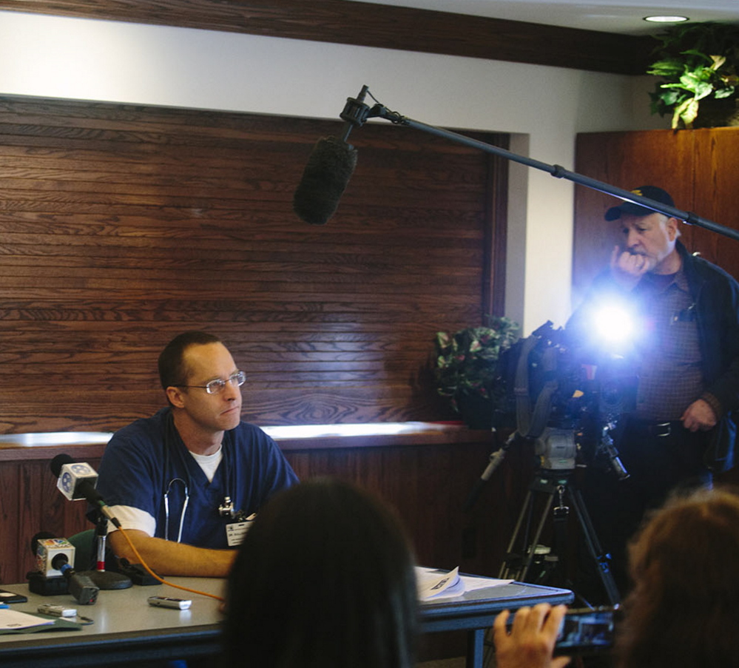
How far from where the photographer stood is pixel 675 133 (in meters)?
8.32

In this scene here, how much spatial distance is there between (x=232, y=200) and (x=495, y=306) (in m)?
1.50

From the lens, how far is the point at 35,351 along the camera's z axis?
761cm

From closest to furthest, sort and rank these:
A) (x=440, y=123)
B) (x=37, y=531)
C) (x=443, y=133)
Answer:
(x=443, y=133) < (x=37, y=531) < (x=440, y=123)

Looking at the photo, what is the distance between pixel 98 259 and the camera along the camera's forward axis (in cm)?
778

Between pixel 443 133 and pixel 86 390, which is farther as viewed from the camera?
pixel 86 390

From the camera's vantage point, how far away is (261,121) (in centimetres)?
821

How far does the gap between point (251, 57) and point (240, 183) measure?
573 millimetres

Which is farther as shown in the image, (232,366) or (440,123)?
(440,123)

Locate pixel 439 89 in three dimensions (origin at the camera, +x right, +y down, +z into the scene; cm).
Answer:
(29, -103, 848)

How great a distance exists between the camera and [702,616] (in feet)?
6.99

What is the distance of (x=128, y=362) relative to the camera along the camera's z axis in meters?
7.87

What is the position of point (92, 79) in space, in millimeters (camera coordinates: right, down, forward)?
(-1023, -938, 7435)

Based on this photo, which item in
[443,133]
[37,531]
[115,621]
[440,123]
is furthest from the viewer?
[440,123]

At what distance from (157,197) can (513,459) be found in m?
1.88

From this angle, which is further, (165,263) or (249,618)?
(165,263)

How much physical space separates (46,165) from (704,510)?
5660mm

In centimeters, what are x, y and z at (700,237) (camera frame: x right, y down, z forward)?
(135, -39, 822)

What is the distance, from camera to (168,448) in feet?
18.0

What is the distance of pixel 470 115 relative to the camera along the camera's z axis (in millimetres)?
8608

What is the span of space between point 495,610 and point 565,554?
3643 mm

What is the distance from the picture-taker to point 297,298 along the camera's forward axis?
27.5 feet

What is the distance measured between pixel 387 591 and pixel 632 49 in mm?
7564
